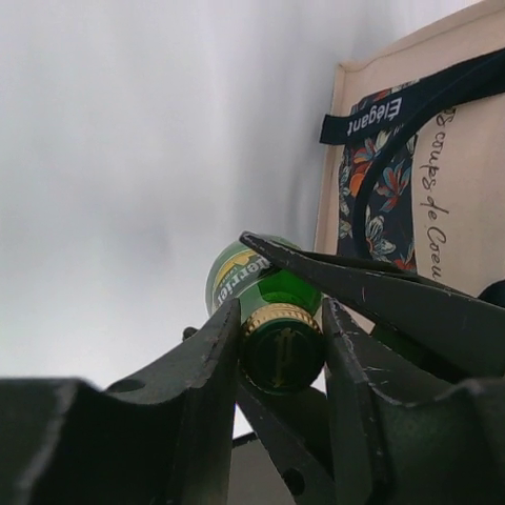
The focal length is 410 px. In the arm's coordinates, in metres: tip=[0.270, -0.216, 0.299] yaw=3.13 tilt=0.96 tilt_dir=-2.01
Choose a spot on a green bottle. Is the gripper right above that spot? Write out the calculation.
Green bottle: pixel (282, 346)
Going straight down, the gripper lands at: (282, 304)
Gap right in the picture: about -0.010 m
Gap up in the picture: about -0.010 m
Picture right, in the arm's axes = (cos(yaw), sin(yaw)) = (cos(3.13), sin(3.13)) = (-1.000, 0.012)
Picture up, in the arm's axes = (-sin(yaw), cos(yaw)) = (-0.012, -1.000)
Move = gap right * picture right + gap up * picture up = -0.010 * (-1.000, 0.012) + (-0.010) * (-0.012, -1.000) = (0.010, 0.010) m
Goal = tip + move = (0.270, -0.216) + (0.010, 0.010) = (0.280, -0.206) m
Length of the move = sqrt(0.010^2 + 0.010^2) = 0.014 m
Lined up (within 0.02 m)? 0.014 < 0.02, so yes
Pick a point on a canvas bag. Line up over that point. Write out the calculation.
Canvas bag: pixel (450, 215)
Going straight down, the gripper lands at: (282, 304)
Gap right in the picture: about 0.201 m
Gap up in the picture: about 0.041 m
Picture right, in the arm's axes = (cos(yaw), sin(yaw)) = (cos(3.13), sin(3.13)) = (-1.000, 0.012)
Picture up, in the arm's axes = (-sin(yaw), cos(yaw)) = (-0.012, -1.000)
Move = gap right * picture right + gap up * picture up = 0.201 * (-1.000, 0.012) + 0.041 * (-0.012, -1.000) = (-0.201, -0.039) m
Goal = tip + move = (0.270, -0.216) + (-0.201, -0.039) = (0.069, -0.255) m
Length of the move = sqrt((-0.201)^2 + (-0.039)^2) = 0.205 m
Lined up to begin with (within 0.02 m)? 0.205 >= 0.02, so no
